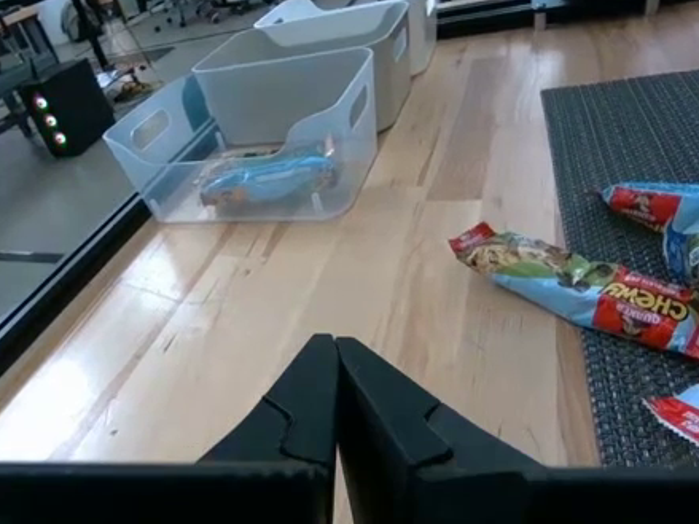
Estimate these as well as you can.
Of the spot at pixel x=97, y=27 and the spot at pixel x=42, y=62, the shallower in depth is the spot at pixel x=42, y=62.
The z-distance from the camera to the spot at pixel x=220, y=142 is 1.7 feet.
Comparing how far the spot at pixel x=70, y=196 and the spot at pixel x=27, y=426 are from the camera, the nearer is the spot at pixel x=27, y=426.
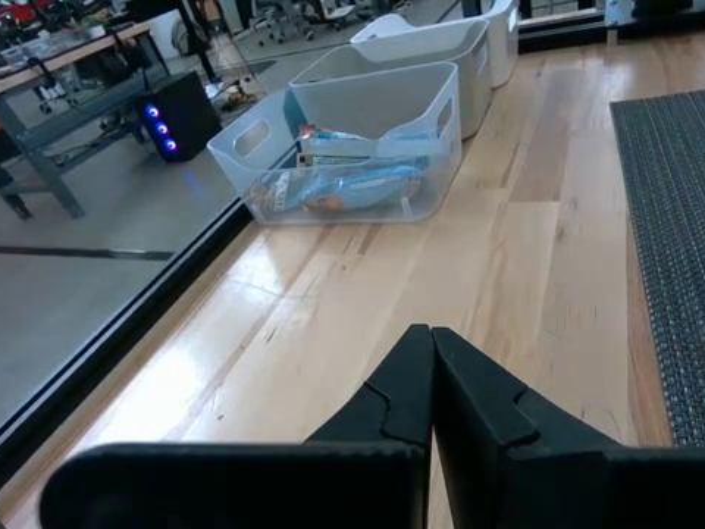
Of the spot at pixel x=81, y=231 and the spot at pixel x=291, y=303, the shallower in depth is the spot at pixel x=291, y=303.
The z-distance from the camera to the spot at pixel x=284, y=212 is 1.4 feet.
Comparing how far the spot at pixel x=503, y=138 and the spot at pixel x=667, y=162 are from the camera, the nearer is the spot at pixel x=667, y=162.
